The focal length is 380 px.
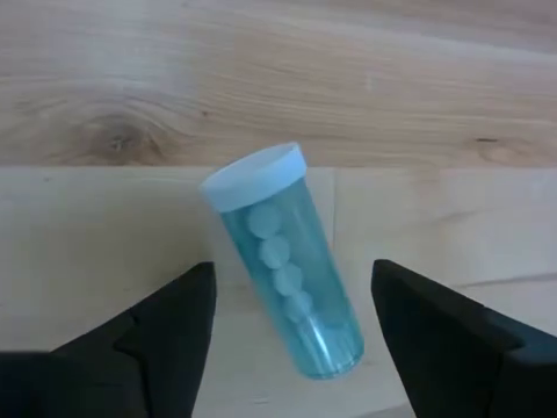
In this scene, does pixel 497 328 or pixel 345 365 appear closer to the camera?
pixel 497 328

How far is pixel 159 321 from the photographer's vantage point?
0.068 m

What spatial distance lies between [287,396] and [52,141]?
98 millimetres

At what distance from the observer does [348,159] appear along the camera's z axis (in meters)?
0.117

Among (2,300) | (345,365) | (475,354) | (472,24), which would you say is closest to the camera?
(475,354)

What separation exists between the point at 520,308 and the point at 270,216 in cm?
11.5

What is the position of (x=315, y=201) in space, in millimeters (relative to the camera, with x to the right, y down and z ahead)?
(11, -2, 114)

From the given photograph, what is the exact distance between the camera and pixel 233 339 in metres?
0.108

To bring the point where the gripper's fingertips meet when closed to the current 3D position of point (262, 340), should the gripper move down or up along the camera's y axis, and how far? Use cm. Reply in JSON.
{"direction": "down", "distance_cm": 1.9}

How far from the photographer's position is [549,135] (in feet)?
0.482

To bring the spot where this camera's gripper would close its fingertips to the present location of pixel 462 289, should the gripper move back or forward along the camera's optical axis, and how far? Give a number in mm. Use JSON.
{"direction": "forward", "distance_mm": 29}

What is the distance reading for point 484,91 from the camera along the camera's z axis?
0.134m

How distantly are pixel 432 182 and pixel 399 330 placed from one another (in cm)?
5.8

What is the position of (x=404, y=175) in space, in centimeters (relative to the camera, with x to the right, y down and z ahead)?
(4.1, -1.1, 12.5)

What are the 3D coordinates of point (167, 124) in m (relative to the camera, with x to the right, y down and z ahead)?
(-0.029, -0.022, 0.096)

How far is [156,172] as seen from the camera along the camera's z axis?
0.096 m

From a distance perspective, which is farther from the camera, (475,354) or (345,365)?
(345,365)

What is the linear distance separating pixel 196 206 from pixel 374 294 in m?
0.055

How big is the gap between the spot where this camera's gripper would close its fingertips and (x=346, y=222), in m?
0.025

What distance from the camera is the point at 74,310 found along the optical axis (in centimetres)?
9.2

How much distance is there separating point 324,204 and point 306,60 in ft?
0.138

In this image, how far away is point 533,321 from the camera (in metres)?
0.153

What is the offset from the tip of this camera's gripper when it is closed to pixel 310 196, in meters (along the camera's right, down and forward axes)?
(0.005, -0.024, 0.000)

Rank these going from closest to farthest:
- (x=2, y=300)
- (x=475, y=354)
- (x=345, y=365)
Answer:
(x=475, y=354) < (x=2, y=300) < (x=345, y=365)

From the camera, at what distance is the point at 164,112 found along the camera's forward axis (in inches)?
3.77

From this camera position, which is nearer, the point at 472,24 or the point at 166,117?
the point at 166,117
